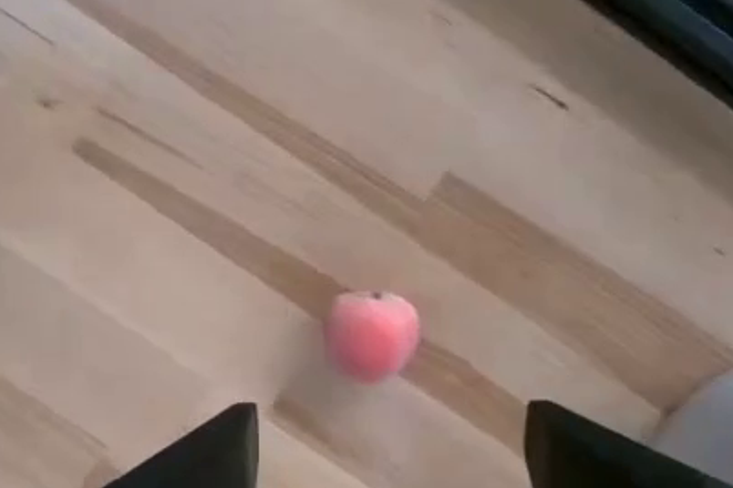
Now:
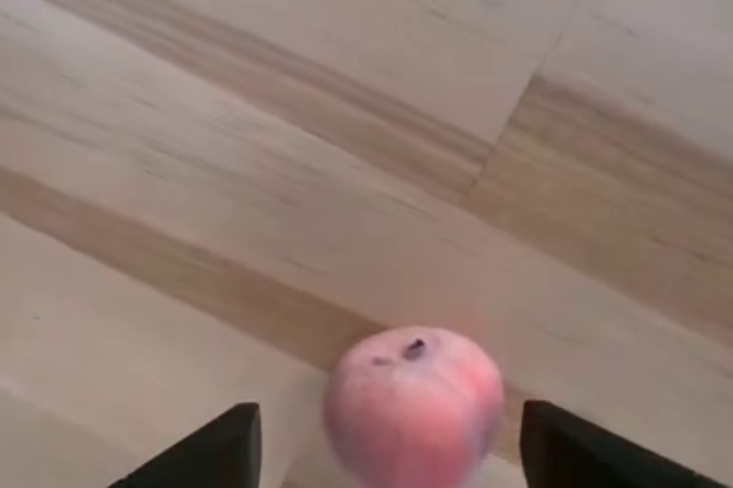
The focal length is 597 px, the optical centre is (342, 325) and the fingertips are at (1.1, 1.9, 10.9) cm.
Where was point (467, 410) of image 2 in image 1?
[402, 328]
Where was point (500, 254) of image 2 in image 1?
[425, 260]
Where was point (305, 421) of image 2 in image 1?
[301, 350]
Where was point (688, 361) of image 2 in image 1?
[518, 330]
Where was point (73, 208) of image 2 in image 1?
[191, 206]
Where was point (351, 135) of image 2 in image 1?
[353, 188]
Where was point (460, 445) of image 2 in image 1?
[394, 347]
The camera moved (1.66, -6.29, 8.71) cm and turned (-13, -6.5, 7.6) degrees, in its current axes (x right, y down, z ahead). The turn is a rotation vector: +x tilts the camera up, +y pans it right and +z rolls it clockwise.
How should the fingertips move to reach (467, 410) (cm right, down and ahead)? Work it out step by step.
Match in image 1: (402, 328)
Lens distortion: small
Corrected for the turn = (402, 328) rotated by (13, 6.5, -7.6) degrees = (465, 176)
Parallax in y = 176 - 410 = -234 px
Pixels from centre = 176 - 325 = -149 px
Depth = (focal length · move down - pixels from centre · move ahead) / parallax = (597 · (-6.29) - (-149) · 8.71) / (-234) = (-3755.13 - (-1297.79)) / (-234) = -2457.34 / (-234) = 10.5 cm
Right of the camera = (x - centre x) · depth / focal length = (467 - 342) · 10.5 / 597 = 2.2 cm
Down from the camera = (y - centre y) · depth / focal length = (410 - 325) · 10.5 / 597 = 1.5 cm
Offset = (right, down, depth) - fingertips = (2.2, 1.5, 10.5) - (1.1, 1.9, 10.9) = (1.1, -0.4, -0.4) cm
Between the fingers? yes
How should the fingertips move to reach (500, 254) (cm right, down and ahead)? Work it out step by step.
Match in image 1: (425, 260)
Lens distortion: small
Corrected for the turn = (425, 260) rotated by (13, 6.5, -7.6) degrees = (483, 98)
Parallax in y = 98 - 254 = -156 px
Pixels from centre = 98 - 325 = -227 px
Depth = (focal length · move down - pixels from centre · move ahead) / parallax = (597 · (-6.29) - (-227) · 8.71) / (-156) = (-3755.13 - (-1977.17)) / (-156) = -1777.96 / (-156) = 11.4 cm
Right of the camera = (x - centre x) · depth / focal length = (500 - 342) · 11.4 / 597 = 3.0 cm
Down from the camera = (y - centre y) · depth / focal length = (254 - 325) · 11.4 / 597 = -1.4 cm
Offset = (right, down, depth) - fingertips = (3.0, -1.4, 11.4) - (1.1, 1.9, 10.9) = (1.9, -3.3, 0.5) cm
Between the fingers? no
